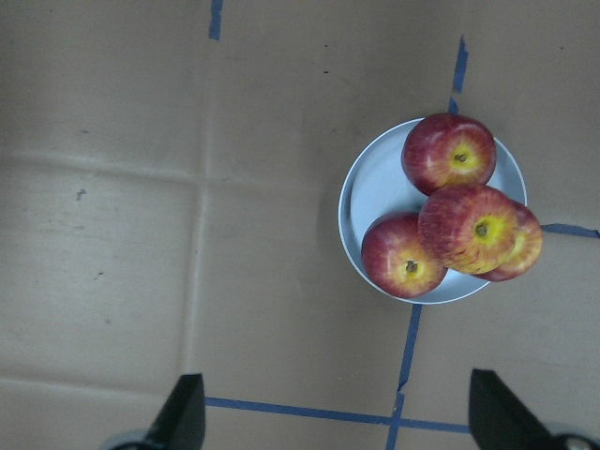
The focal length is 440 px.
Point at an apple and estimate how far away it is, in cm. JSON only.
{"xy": [448, 149], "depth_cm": 35.7}
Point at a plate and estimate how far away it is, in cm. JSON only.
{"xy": [378, 189], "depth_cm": 42.8}
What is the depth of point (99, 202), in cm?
43.0
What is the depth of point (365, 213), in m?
0.431
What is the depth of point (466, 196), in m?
0.318
